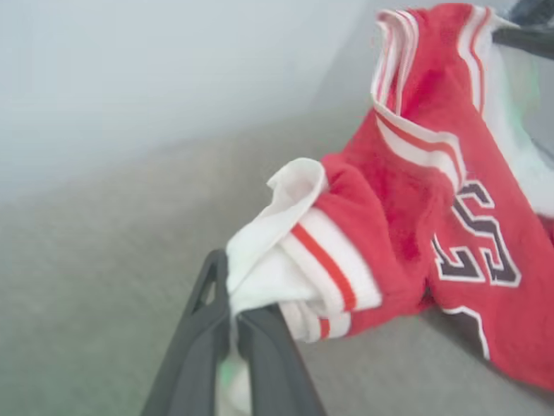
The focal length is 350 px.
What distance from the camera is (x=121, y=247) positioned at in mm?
183

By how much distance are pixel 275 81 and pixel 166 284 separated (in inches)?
11.68

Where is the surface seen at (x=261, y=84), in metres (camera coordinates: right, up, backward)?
(-0.018, 0.139, -0.387)

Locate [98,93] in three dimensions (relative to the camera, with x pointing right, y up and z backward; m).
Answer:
(-0.137, 0.088, -0.250)

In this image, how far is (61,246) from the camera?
0.559ft

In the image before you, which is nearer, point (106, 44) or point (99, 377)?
point (99, 377)

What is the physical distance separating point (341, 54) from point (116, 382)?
0.448 meters

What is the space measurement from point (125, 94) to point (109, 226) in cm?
13.4

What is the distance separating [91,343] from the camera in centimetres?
14.8

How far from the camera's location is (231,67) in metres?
0.333

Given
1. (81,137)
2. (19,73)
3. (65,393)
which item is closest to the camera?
(65,393)

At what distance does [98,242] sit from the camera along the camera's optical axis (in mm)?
180

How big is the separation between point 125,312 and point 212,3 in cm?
23.6

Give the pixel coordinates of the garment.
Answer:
(400,239)

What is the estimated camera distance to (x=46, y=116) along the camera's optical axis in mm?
232

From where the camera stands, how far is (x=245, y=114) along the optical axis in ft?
1.333

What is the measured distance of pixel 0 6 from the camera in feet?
0.545

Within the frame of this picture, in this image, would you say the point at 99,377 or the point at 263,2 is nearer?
the point at 99,377
